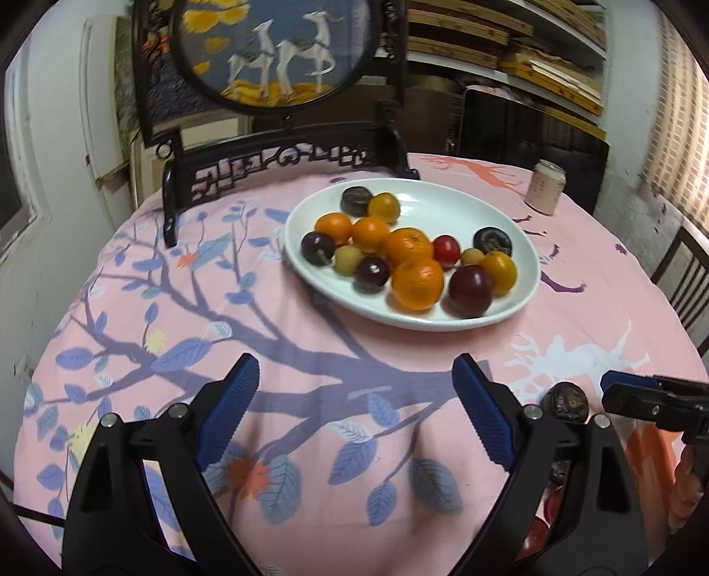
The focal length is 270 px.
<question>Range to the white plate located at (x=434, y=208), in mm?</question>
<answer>335 mm</answer>
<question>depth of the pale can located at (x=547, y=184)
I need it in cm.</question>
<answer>36.2 cm</answer>
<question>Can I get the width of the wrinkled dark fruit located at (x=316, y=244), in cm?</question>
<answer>2.9 cm</answer>
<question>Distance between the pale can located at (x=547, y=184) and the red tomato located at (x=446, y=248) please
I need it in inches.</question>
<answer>12.3 in</answer>
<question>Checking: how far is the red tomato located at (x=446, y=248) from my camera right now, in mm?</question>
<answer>234 mm</answer>
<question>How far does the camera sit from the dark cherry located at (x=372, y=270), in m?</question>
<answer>0.210 m</answer>
